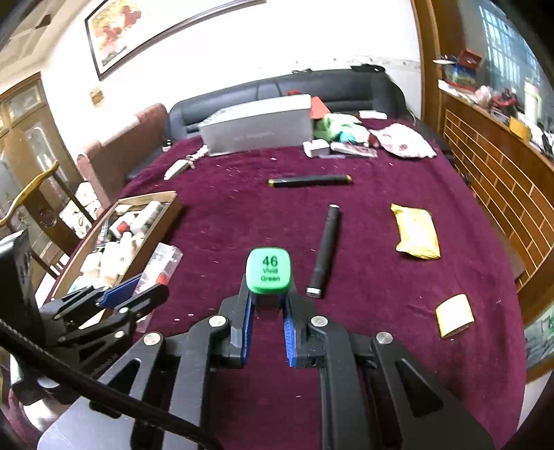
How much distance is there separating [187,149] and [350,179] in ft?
1.794

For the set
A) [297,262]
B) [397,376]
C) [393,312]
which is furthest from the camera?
[297,262]

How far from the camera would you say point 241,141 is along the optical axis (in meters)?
0.502

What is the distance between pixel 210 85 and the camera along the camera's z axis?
1452 mm

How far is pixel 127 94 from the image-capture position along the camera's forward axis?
4.980 feet

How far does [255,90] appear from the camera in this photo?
1.275 meters

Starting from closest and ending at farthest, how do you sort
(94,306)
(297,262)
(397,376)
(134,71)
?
(397,376), (94,306), (297,262), (134,71)

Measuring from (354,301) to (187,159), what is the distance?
0.525 meters

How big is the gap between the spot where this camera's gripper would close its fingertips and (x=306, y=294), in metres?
0.110

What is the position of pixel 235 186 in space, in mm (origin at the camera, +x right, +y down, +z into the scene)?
(-60, -82, 416)

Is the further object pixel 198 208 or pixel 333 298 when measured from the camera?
pixel 198 208

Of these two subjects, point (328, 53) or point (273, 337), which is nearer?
point (273, 337)

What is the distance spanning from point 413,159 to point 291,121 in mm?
288

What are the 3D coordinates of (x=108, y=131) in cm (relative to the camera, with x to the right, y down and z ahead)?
(-111.5, -67.7, 109.1)

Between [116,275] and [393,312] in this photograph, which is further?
[116,275]

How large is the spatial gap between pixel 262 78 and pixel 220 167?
1337 millimetres

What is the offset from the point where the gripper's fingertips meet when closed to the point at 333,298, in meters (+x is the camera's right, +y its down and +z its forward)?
(0.072, 0.040, 0.084)

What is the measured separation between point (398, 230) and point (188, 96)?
1.926 metres

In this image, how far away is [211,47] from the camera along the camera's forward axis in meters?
1.214

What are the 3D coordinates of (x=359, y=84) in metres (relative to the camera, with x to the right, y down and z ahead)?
(0.627, -0.960, 1.100)

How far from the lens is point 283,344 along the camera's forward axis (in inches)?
7.45

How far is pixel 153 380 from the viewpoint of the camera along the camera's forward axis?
0.160 ft

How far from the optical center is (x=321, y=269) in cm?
23.1

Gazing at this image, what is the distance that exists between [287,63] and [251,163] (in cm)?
135.4

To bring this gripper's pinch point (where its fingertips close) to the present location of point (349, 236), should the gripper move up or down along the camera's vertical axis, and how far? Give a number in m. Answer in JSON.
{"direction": "up", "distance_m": 0.024}

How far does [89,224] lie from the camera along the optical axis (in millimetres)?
1426

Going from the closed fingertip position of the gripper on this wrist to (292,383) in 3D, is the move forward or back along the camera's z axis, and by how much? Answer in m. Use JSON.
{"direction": "forward", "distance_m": 0.029}
